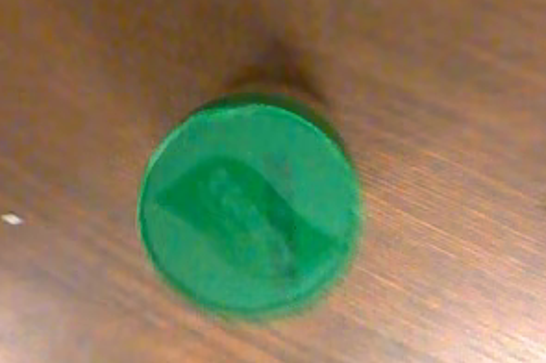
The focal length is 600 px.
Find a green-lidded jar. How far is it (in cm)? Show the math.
Location: (250, 213)
Endpoints: (200, 108), (301, 310)
Apparent size = √((301 - 200)² + (310 - 108)²) = 226 px
Actual size ≈ 6.8 cm
Depth = focal length · actual size / apparent size = 600 · 6.8 / 226 = 18.1 cm
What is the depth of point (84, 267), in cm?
27.2
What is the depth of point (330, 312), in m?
0.273
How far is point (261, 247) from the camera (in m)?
0.181
